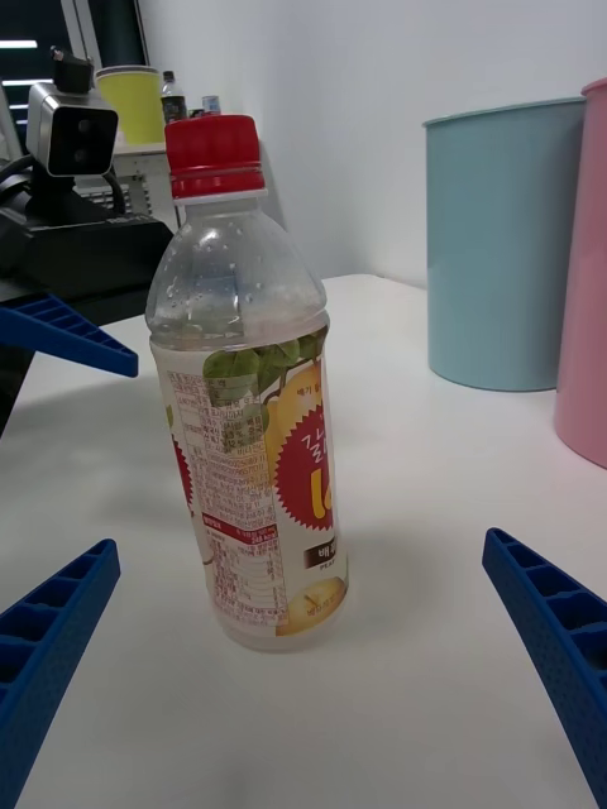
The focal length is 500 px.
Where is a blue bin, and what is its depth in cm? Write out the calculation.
Location: (500, 206)
Edge pixels: (505, 107), (509, 389)
Size in pixels = √((509 − 505)² + (389 − 107)²) = 282 px
True size ≈ 21.5 cm
Distance from the camera = focal length × true size / size in pixels = 500 × 21.5 / 282 = 38.1 cm
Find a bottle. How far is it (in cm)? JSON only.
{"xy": [237, 341], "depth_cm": 15.9}
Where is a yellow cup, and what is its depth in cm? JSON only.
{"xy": [135, 96], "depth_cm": 147.5}
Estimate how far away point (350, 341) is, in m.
0.60
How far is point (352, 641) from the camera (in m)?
0.22
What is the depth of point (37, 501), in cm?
34.2
